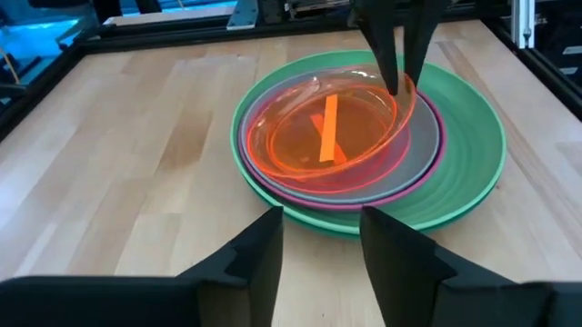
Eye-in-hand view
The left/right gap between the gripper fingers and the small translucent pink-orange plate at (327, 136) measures 0.023 meters to the right.
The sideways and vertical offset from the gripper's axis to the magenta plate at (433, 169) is 0.103 meters to the right and 0.028 meters down.
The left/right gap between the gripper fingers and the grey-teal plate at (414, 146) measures 0.097 meters to the right.
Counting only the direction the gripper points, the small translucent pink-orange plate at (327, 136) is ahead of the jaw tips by 0.186 meters.
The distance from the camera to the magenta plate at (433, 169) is 0.238 meters.
